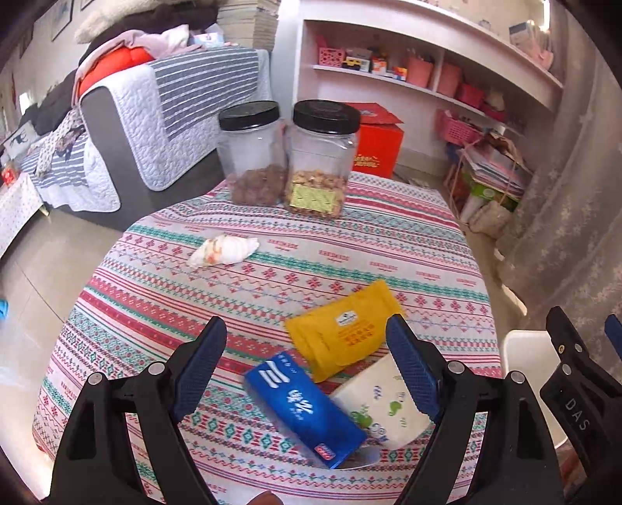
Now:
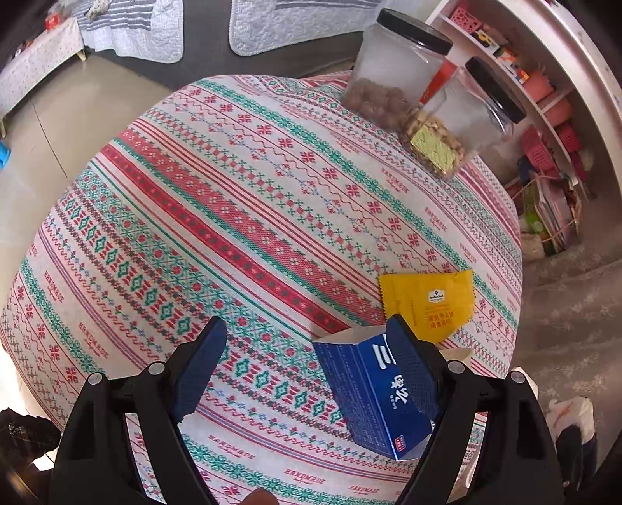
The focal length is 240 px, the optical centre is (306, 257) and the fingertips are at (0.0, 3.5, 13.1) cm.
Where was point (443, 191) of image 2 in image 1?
[335, 228]
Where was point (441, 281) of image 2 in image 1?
[347, 304]
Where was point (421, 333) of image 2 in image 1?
[338, 354]
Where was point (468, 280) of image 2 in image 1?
[382, 290]
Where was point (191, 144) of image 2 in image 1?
[133, 278]
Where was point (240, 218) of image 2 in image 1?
[173, 318]
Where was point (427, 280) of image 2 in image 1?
[331, 309]
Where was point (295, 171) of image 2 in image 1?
[201, 273]
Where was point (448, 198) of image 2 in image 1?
[341, 231]
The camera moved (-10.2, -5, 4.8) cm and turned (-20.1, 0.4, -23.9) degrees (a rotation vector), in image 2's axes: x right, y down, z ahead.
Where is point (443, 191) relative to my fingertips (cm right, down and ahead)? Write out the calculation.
In image 1: (335, 228)
Lens distortion: too large to triangulate
Depth by eye ≈ 27.1 cm
Right of the camera ≈ 18.0 cm
Down from the camera ≈ -8.7 cm
From the fingertips = (right, down, depth) - fingertips = (18.0, -8.7, 27.1) - (0.0, 3.5, 13.1) = (18.0, -12.2, 14.0) cm
Between the fingers? no
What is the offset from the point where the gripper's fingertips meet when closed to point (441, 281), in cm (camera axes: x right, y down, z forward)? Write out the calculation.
In image 1: (347, 304)
Lens distortion: too large to triangulate
Depth by eye ≈ 22.1 cm
Right of the camera ≈ 14.0 cm
Down from the camera ≈ 2.6 cm
From the fingertips = (right, down, depth) - fingertips = (14.0, 2.6, 22.1) - (0.0, 3.5, 13.1) = (14.0, -0.9, 9.0) cm
Between the fingers? no
